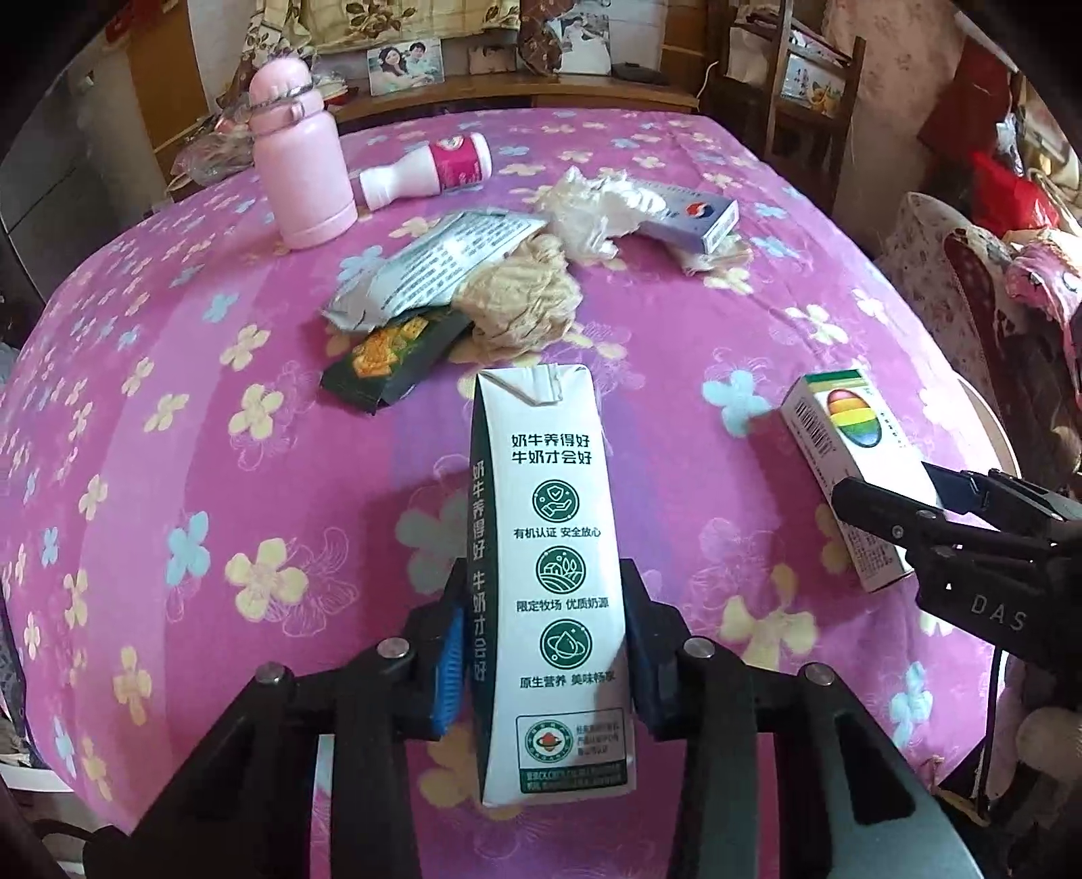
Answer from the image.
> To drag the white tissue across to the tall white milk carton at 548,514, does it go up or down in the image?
Down
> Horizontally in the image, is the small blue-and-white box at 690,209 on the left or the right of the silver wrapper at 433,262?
Right
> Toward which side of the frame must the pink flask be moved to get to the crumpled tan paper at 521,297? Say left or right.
Right
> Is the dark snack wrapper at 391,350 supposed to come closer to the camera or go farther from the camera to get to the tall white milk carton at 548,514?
Closer
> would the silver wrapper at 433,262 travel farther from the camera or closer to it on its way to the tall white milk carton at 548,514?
Closer
